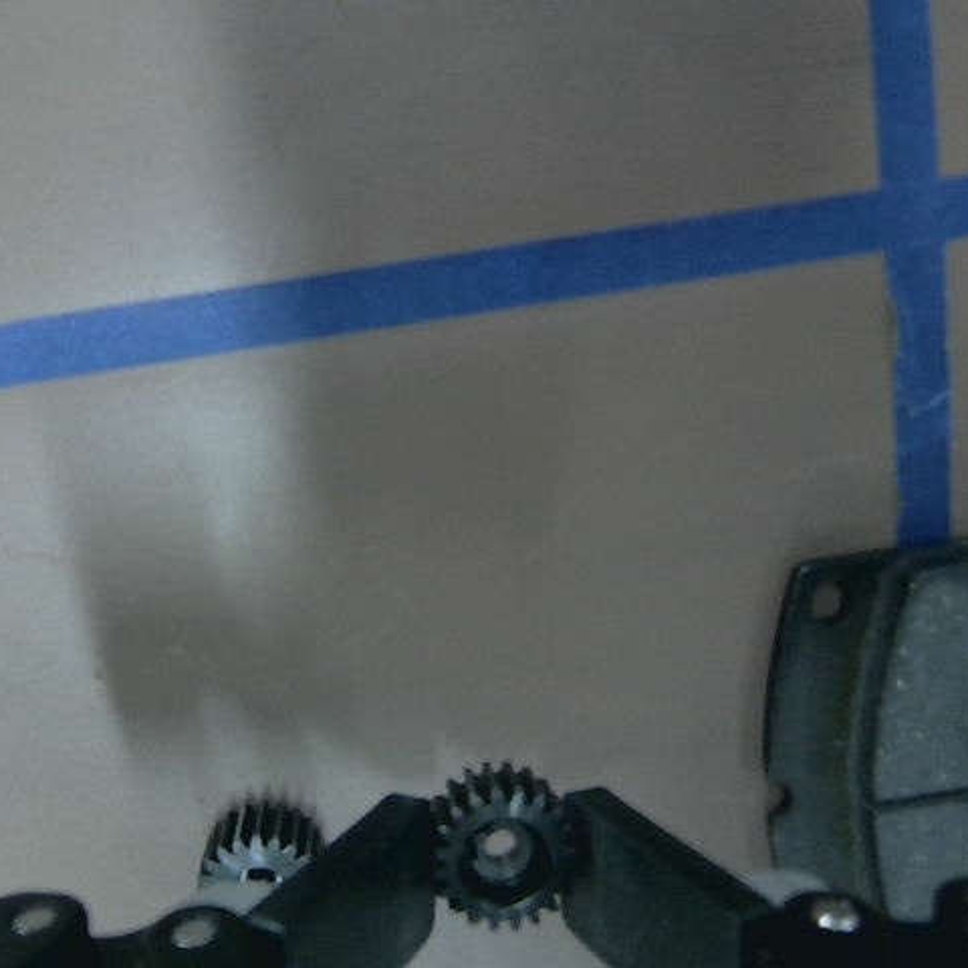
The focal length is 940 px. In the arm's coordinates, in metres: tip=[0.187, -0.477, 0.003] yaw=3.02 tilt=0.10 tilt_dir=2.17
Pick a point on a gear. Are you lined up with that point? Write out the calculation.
Gear: pixel (501, 821)
Where the gripper would land: (482, 786)
Gap right in the picture ~ -0.002 m
Gap up in the picture ~ 0.014 m (as if seen from straight overhead; perspective puts the point's pixel below the landing spot)
Picture right, in the arm's axes = (cos(yaw), sin(yaw)) = (cos(3.02), sin(3.02)) = (-0.993, 0.121)
Picture up, in the arm's axes = (-sin(yaw), cos(yaw)) = (-0.121, -0.993)
Move = gap right * picture right + gap up * picture up = -0.002 * (-0.993, 0.121) + 0.014 * (-0.121, -0.993) = (0.000, -0.014) m
New position = tip + move = (0.187, -0.477) + (0.000, -0.014) = (0.187, -0.491) m
Distance to move = sqrt(0.000**2 + (-0.014)**2) = 0.014 m
Lined up (within 0.02 m)? 0.014 < 0.02, so yes
